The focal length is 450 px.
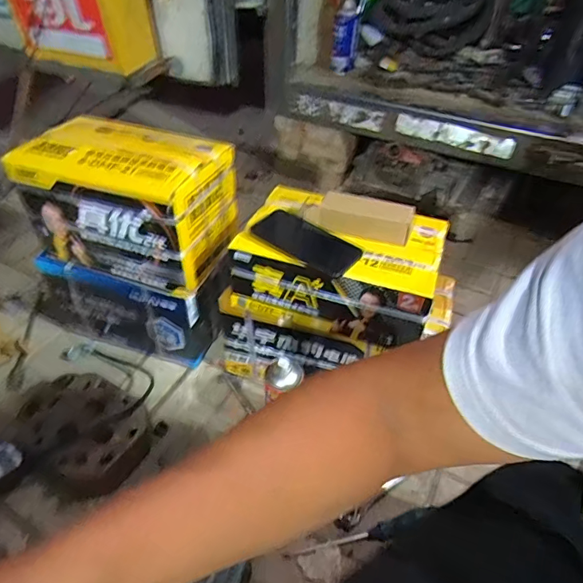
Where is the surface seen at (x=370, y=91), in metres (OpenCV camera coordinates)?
(0.214, -0.542, 1.224)

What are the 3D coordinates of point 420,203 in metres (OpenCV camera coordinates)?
(0.374, -0.256, 1.314)

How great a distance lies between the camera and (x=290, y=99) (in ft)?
4.27

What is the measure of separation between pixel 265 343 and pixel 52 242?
42.2 centimetres

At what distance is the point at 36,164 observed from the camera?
698 mm

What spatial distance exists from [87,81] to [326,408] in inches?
68.92

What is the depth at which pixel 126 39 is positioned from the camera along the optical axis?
1097mm

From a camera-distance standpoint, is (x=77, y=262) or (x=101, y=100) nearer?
(x=77, y=262)

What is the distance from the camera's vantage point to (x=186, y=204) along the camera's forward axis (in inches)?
26.76

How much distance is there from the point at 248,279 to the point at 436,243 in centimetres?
30.0

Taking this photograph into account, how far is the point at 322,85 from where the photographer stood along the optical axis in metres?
1.25

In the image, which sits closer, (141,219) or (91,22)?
(141,219)

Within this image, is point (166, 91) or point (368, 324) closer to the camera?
point (368, 324)

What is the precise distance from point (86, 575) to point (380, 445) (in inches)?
6.98

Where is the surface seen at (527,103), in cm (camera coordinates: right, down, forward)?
(59.7, -47.7, 114.3)

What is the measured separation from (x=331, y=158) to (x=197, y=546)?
1245 millimetres

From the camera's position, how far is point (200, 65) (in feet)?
3.98

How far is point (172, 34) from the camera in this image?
1.17 meters

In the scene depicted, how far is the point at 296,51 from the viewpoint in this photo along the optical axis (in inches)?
50.07

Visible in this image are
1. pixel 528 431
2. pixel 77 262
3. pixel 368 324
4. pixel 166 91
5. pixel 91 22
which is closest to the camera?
pixel 528 431

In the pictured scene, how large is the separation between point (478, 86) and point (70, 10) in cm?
102.5

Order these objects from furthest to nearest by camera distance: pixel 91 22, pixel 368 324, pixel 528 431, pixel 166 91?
pixel 166 91 > pixel 91 22 > pixel 368 324 > pixel 528 431

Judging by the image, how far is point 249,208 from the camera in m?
1.39
